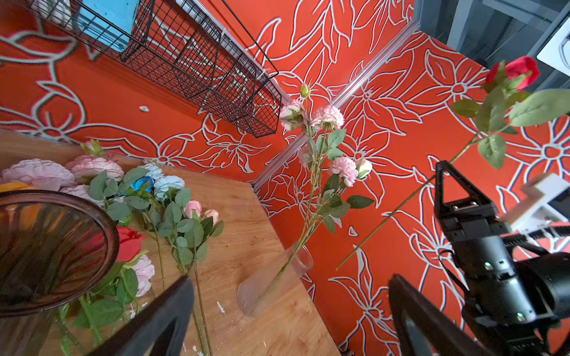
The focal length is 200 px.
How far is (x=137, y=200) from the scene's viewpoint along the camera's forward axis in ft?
1.399

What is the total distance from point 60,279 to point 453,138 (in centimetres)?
92.2

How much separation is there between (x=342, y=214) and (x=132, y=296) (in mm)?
397

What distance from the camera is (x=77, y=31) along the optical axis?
0.246 metres

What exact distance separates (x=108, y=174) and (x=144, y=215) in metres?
0.117

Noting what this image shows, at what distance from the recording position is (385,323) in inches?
26.76

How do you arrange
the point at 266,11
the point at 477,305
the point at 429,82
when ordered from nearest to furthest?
the point at 477,305 < the point at 266,11 < the point at 429,82

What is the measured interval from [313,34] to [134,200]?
61.8 cm

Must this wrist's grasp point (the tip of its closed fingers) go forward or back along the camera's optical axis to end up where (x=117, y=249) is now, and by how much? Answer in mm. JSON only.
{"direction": "forward", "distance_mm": 92}

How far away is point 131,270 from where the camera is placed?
0.327 m

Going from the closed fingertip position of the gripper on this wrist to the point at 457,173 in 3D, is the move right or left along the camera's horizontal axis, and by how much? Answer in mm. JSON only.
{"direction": "right", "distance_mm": 250}

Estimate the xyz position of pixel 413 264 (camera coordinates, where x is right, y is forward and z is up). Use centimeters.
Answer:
(41.5, 66.9, -29.1)

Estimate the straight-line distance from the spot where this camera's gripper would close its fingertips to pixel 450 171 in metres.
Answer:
0.325

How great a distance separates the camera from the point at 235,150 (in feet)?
2.579

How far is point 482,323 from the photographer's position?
0.286 m

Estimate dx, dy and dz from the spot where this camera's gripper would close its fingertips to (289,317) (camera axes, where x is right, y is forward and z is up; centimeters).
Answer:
(0.0, 50.3, -35.8)

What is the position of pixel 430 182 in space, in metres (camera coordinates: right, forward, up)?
(0.483, 0.683, -0.036)

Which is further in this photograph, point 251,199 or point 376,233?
point 251,199

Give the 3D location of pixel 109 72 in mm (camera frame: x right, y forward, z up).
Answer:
(-375, 414, 191)

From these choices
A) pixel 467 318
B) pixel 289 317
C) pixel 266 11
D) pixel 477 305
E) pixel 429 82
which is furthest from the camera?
pixel 429 82

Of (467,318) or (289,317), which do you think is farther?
(289,317)

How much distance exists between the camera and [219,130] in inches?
26.45

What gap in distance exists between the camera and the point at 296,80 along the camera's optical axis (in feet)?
2.270

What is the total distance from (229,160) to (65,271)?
63.7 centimetres

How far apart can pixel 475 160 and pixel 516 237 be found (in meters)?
0.474

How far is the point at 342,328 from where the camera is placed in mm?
740

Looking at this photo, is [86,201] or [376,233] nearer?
[86,201]
